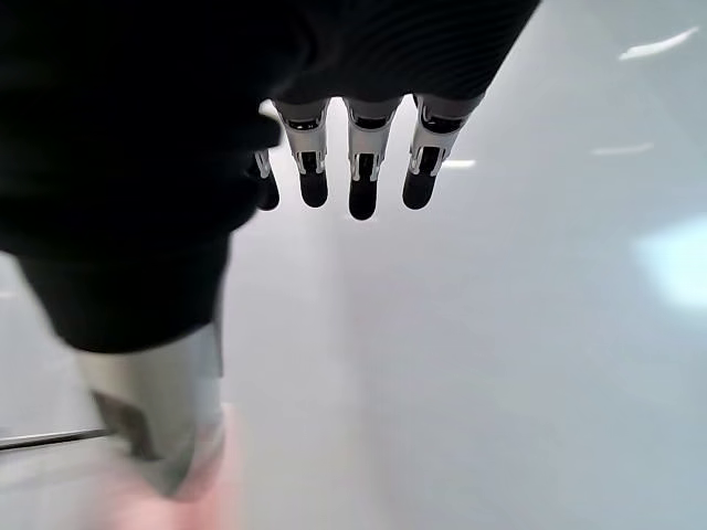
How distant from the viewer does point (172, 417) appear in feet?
0.661

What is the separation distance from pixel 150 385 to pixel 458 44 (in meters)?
0.229

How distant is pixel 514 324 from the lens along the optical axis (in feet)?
2.331

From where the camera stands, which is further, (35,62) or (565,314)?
(565,314)

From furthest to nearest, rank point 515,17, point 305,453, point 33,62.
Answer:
1. point 305,453
2. point 515,17
3. point 33,62

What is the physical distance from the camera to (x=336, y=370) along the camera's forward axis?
2.314 ft

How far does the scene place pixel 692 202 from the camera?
2.487ft

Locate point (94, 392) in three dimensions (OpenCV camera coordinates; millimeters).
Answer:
(-129, 59, 186)

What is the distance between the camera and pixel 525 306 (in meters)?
0.719

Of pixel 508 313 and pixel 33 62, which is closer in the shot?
pixel 33 62

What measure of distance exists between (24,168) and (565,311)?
83.4cm

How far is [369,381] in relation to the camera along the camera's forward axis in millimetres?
695

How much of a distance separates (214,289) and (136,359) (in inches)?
1.93

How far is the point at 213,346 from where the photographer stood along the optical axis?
0.665 ft

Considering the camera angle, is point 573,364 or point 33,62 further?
point 573,364

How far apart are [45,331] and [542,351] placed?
2.998 ft

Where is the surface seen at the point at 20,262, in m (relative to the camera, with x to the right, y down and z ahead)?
(-0.122, -0.007, 0.134)

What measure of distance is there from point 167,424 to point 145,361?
0.053m

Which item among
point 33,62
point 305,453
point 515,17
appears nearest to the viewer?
point 33,62

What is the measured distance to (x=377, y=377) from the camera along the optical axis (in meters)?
0.698

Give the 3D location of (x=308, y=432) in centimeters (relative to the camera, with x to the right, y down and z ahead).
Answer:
(-5.3, 29.1, 67.2)

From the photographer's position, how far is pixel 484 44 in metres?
0.172

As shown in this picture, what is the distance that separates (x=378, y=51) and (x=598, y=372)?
75.7 centimetres
